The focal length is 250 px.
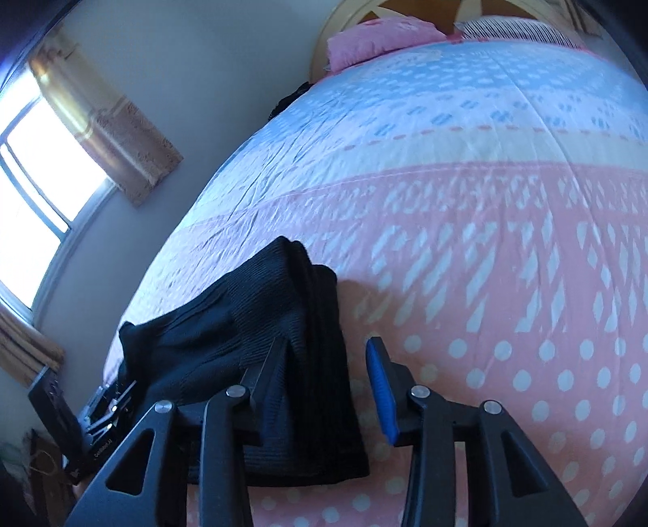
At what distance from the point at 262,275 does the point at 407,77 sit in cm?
56.9

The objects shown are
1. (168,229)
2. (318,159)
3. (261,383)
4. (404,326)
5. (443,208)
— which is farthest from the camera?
(168,229)

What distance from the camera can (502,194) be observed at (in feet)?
0.451

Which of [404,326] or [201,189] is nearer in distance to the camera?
[404,326]

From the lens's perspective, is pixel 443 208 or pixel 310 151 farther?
pixel 310 151

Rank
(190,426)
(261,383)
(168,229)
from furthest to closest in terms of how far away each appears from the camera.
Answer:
(168,229) → (261,383) → (190,426)

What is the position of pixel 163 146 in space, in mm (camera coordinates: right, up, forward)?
(-898, 721, 1011)

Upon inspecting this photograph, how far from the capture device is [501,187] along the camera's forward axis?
14.1cm

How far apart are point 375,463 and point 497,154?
24.0 cm

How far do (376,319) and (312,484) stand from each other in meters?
0.101

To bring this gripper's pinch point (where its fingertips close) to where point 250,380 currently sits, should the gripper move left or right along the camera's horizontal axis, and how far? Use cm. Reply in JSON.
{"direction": "left", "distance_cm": 3.0}

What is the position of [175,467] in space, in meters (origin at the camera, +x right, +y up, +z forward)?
(-0.045, -0.055, 0.047)

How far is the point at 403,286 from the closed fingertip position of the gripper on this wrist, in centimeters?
5.6

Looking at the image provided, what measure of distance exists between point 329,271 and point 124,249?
1313 mm

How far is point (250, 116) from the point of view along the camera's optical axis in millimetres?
1498

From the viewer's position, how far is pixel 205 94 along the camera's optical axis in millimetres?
1179

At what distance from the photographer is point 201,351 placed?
171mm

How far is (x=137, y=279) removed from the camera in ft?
3.376

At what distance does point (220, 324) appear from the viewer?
164mm

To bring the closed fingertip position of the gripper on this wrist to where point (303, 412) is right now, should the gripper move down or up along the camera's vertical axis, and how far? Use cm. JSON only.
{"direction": "down", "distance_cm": 2.5}

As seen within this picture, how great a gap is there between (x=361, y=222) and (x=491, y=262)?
105 mm

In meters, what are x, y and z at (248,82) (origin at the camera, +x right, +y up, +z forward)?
(-0.614, 1.524, 1.427)

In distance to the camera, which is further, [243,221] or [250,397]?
[243,221]

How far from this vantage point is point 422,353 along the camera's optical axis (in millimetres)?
116

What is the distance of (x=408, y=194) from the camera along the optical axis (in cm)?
18.4

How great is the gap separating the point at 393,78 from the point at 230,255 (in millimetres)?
558

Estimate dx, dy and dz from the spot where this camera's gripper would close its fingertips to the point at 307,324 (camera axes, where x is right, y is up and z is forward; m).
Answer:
(-0.011, 0.013, -0.005)
